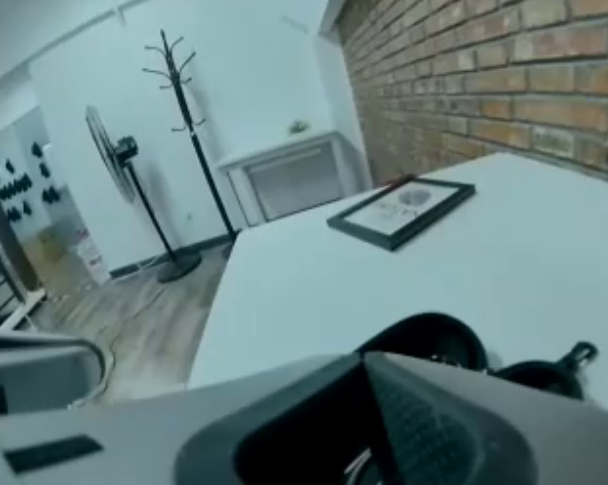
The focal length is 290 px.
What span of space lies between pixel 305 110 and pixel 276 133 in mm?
296

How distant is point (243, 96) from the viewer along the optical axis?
6.988 ft

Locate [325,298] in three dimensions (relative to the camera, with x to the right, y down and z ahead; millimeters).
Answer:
(23, 61, 321)

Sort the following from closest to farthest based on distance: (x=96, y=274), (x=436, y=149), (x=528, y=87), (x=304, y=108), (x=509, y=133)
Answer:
(x=528, y=87), (x=509, y=133), (x=436, y=149), (x=304, y=108), (x=96, y=274)

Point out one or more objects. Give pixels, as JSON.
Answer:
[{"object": "glasses", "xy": [354, 484]}]

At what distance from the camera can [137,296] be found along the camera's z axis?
7.560 feet

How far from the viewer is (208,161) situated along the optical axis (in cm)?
233.9

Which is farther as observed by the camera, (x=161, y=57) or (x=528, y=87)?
(x=161, y=57)

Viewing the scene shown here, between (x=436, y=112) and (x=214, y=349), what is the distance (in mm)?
905

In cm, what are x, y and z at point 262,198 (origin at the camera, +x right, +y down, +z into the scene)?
(-35.1, -36.7, 249.8)

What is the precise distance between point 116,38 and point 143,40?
257 millimetres

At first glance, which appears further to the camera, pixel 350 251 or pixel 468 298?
pixel 350 251

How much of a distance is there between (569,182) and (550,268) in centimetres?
23.4

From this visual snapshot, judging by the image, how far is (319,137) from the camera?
1.797 metres

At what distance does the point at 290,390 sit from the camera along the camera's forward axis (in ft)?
0.280

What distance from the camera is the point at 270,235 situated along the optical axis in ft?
1.734

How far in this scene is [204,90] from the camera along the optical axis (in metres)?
2.109

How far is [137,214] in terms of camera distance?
2.523 metres
